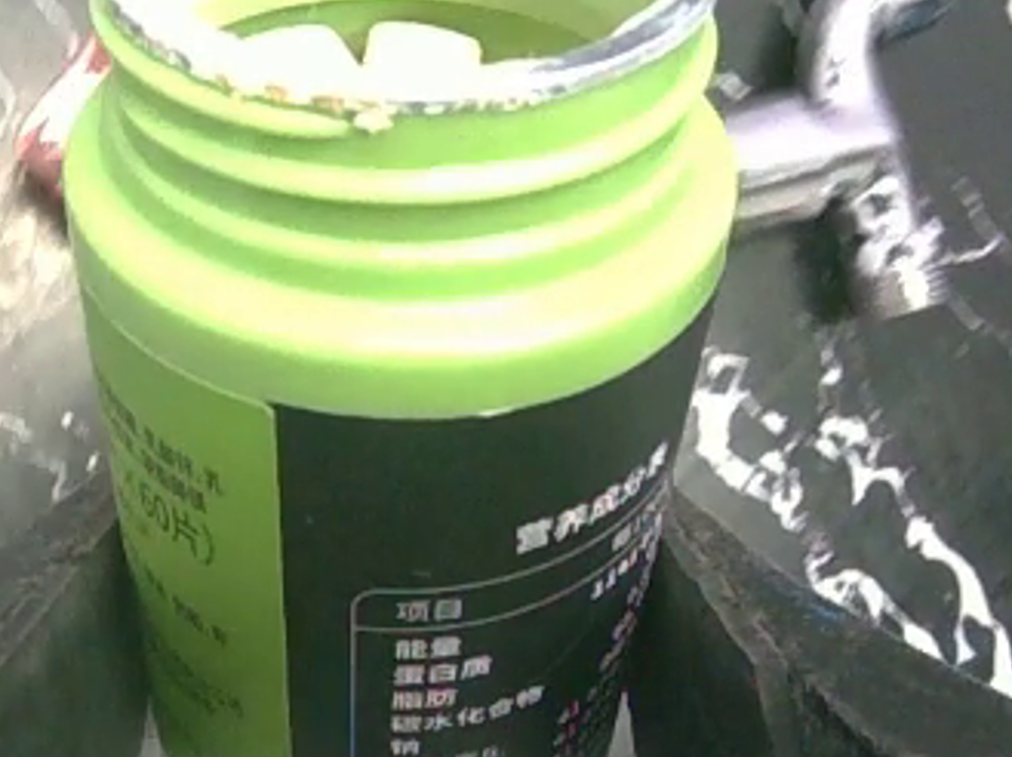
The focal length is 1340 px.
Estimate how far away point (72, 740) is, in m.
0.110
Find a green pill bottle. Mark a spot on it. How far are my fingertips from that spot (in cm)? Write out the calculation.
Where the fingertips would meet: pixel (385, 504), depth ≈ 14.9 cm
Green pill bottle: pixel (398, 247), depth ≈ 8.2 cm
Forward = object depth − fingertip depth = 8.2 − 14.9 = -6.7 cm
Right of the fingertips ≈ 0.2 cm
Down from the fingertips ≈ -2.4 cm
Total distance = √(forward² + right² + down²) = √((-6.7)² + 0.2² + (-2.4)²) = 7.1 cm
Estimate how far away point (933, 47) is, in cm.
31.2
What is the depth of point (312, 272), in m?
0.083
